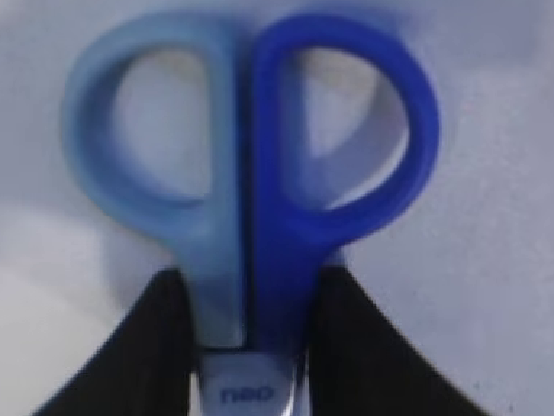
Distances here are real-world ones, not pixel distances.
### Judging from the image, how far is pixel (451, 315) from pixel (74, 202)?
63 millimeters

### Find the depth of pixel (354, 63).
96 millimeters

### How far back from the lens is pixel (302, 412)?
127 millimeters

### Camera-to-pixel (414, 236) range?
112 millimeters

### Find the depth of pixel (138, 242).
112 millimeters

